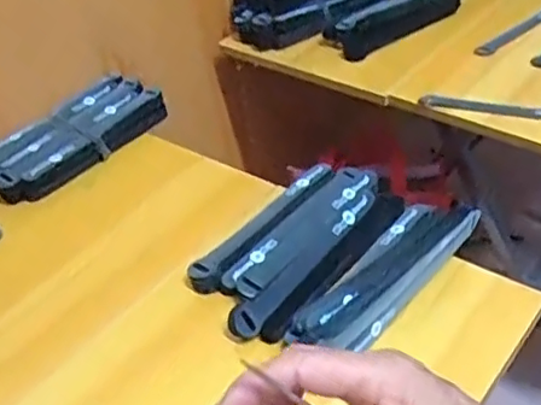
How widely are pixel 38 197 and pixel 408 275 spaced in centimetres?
42.2

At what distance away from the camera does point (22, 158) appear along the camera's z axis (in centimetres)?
78.3

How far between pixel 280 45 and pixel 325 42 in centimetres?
6.5

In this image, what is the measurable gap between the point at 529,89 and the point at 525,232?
0.494m

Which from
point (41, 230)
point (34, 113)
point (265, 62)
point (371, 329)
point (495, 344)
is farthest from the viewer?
point (265, 62)

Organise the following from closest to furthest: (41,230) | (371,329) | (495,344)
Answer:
(371,329) < (495,344) < (41,230)

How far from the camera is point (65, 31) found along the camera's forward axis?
877 mm

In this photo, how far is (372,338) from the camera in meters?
0.550

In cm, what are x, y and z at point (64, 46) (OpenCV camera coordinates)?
(-26.0, -19.8, 88.2)

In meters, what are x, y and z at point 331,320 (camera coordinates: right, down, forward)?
(0.048, 0.092, 0.532)

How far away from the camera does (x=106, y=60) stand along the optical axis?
0.914m

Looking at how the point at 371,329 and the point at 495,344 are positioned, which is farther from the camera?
the point at 495,344

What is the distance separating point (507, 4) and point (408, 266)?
0.646 m

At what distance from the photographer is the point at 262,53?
3.131 feet

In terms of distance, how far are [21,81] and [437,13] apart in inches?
22.80

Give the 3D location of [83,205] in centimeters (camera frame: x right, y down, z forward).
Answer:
(-19.4, 0.3, 72.4)

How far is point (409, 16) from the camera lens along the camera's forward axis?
0.965 meters

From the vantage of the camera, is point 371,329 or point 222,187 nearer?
point 371,329

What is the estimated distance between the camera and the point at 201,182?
0.727 m

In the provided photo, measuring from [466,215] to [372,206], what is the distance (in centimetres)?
9.9

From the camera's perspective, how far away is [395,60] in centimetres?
94.6

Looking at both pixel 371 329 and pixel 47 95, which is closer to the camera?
pixel 371 329

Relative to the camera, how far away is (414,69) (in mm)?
949
